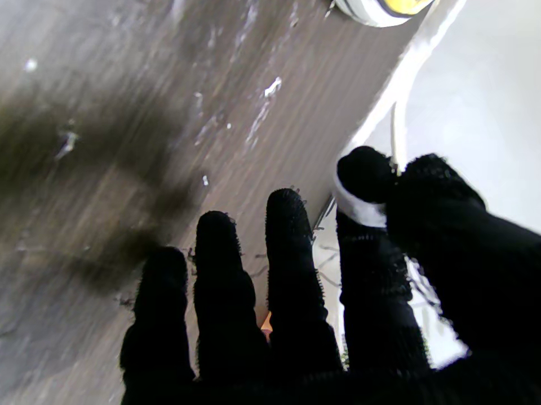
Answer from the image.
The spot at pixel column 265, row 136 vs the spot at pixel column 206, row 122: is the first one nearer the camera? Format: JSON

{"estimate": false}

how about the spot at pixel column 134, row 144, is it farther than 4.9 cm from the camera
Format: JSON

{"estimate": true}

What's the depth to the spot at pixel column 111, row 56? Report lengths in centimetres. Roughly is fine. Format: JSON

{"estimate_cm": 9}

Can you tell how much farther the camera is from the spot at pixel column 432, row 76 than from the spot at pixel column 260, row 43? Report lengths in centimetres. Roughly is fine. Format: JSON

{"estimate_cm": 34}

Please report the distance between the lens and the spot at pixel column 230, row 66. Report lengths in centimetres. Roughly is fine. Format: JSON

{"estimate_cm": 14}

